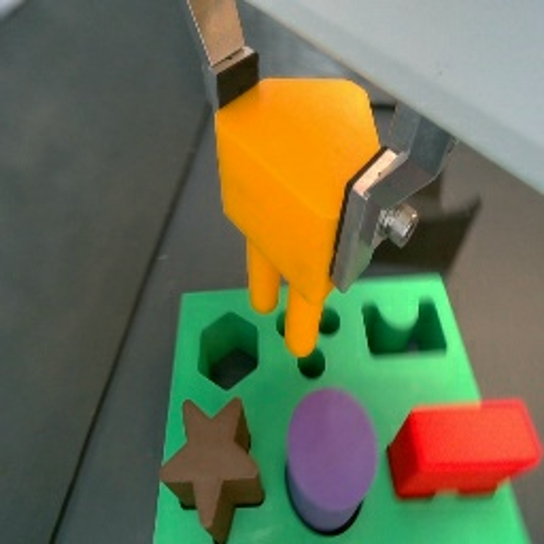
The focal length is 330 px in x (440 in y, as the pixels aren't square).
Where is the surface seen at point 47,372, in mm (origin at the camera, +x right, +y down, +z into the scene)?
(-182, 62, 275)

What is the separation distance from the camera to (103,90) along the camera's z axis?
37.9 cm

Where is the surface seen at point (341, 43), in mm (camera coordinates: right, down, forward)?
(18, -41, 77)

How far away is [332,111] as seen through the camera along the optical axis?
5.56 inches

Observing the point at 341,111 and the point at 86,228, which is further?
the point at 86,228

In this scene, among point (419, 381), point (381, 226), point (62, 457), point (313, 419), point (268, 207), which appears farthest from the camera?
point (62, 457)

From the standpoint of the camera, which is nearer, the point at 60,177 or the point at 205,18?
the point at 205,18

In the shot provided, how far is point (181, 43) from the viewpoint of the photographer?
497 mm

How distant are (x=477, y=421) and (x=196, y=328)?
20.2 cm

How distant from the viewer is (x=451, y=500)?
210 millimetres

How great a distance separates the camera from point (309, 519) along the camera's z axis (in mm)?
201

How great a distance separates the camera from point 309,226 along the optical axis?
4.64 inches

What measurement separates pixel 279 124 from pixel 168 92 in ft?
1.230

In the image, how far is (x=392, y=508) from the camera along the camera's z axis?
0.210 meters

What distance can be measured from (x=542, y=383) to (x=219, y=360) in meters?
0.290

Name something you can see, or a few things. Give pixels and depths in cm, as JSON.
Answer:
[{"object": "purple cylinder", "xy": [328, 457], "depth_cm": 17.9}, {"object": "brown star", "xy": [209, 457], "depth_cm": 18.2}, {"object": "red block", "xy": [462, 449], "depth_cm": 17.6}]

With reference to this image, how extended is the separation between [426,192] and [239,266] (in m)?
0.232

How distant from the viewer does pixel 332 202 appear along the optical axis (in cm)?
11.3
